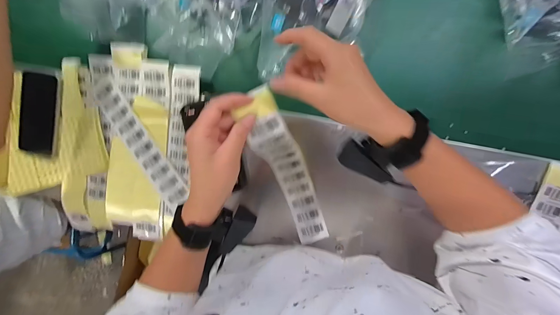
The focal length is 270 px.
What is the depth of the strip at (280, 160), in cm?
40.1
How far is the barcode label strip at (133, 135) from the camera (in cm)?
49.7
